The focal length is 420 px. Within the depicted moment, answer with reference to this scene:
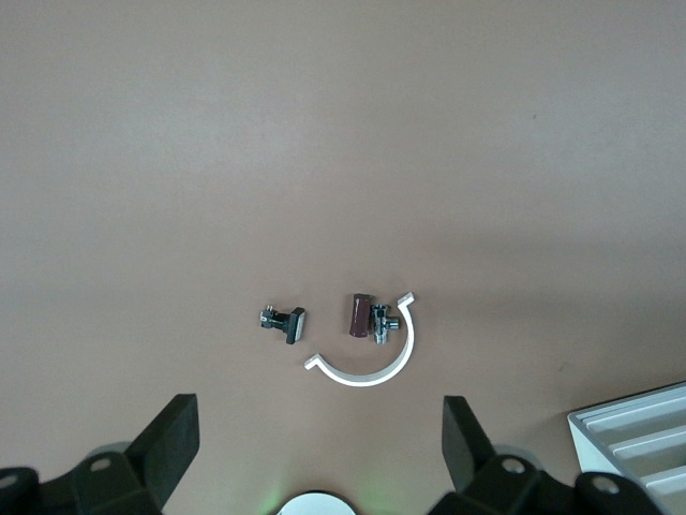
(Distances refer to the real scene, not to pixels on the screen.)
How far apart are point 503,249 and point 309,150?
31.9cm

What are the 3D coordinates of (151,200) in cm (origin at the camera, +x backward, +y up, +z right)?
(-61.7, 9.2, -29.0)

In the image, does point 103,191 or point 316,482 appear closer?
point 103,191

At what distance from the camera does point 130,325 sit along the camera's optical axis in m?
0.658

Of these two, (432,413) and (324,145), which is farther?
(432,413)

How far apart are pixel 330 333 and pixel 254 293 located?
0.436 feet

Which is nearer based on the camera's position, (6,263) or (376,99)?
(376,99)

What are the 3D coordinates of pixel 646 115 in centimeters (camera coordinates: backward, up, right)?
(-57.1, 20.4, 41.7)

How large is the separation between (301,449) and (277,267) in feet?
1.020

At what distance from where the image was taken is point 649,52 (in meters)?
0.556

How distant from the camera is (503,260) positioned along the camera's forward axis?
0.618 m

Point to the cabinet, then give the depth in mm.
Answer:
(632,440), 590 mm

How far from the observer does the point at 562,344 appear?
64.1 cm

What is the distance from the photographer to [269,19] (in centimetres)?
56.2

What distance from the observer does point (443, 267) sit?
62.3 centimetres

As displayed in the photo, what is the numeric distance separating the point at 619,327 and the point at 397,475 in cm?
42.7

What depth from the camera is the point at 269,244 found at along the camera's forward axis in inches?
24.59

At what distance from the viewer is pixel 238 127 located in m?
0.592
